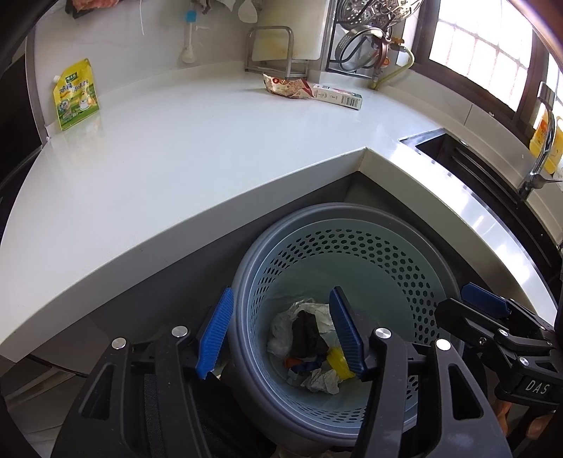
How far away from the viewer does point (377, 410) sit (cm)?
It's roughly 3.9 centimeters from the lens.
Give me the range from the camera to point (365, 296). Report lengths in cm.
35.9 centimeters or so.
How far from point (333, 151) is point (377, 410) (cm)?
Straight line: 22.6 centimeters.
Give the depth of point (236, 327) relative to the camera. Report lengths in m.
Estimated at 0.162 meters.
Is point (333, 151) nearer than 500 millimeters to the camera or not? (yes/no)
yes
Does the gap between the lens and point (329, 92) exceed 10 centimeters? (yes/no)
yes
